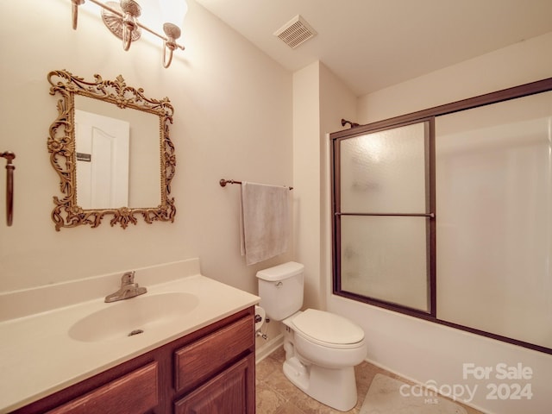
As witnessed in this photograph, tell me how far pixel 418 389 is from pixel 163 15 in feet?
8.78

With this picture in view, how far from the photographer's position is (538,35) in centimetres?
162

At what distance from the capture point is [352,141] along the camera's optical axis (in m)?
1.84

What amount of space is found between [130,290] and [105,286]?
0.11 meters

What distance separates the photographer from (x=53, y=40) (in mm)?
890

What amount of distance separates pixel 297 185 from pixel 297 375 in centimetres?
145

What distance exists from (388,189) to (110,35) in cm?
188

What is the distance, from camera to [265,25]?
153cm

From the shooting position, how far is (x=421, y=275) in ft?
5.10

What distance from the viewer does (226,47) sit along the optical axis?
59.9 inches

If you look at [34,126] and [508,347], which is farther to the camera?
[508,347]

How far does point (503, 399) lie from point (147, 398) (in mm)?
1915

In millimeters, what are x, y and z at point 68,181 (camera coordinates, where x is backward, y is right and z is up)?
(-902, -842, 103)

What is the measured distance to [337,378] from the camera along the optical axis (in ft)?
4.37

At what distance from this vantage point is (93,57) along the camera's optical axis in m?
0.98

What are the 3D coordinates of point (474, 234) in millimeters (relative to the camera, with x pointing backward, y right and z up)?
(-1851, 1656, -226)

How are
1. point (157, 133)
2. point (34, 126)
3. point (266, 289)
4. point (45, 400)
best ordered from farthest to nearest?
point (266, 289) → point (157, 133) → point (34, 126) → point (45, 400)

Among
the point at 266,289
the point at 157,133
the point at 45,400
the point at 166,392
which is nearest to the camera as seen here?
the point at 45,400

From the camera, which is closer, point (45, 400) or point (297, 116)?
point (45, 400)

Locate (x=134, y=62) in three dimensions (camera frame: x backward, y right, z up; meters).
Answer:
(-1.10, -0.70, 0.71)

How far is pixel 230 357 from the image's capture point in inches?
34.0

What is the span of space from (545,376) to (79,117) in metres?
2.61

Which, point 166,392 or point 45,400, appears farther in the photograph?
point 166,392
